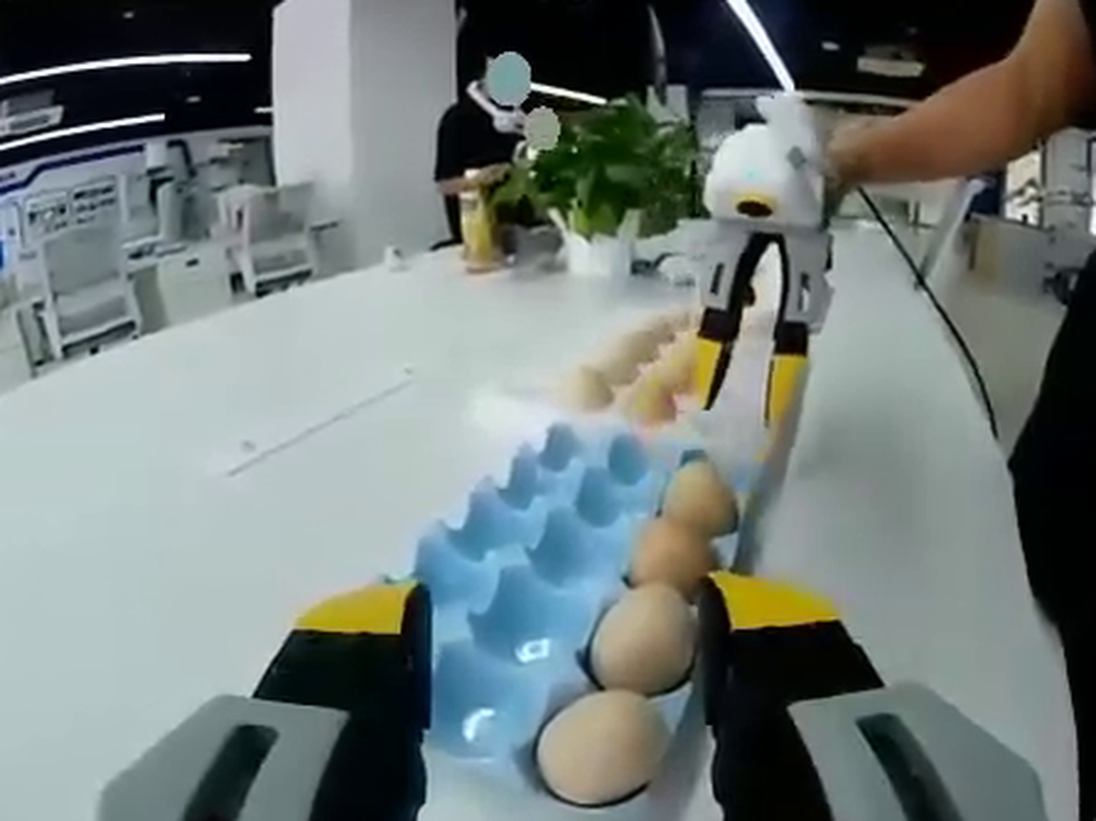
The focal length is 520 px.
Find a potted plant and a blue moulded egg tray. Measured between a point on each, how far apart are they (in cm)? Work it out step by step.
Potted plant: pixel (618, 178), depth: about 80.4 cm
Blue moulded egg tray: pixel (524, 576), depth: about 21.6 cm
Gap across the image: about 38.3 cm
Depth gap = 80.4 - 21.6 = 58.8 cm
Distance = sqrt(gap across the image^2 + depth gap^2) = sqrt(38.3^2 + 58.8^2) = 70.2 cm
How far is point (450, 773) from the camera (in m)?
0.140
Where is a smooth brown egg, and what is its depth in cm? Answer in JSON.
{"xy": [699, 497], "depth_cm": 24.7}
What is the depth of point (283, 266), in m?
2.474
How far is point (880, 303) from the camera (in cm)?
76.3
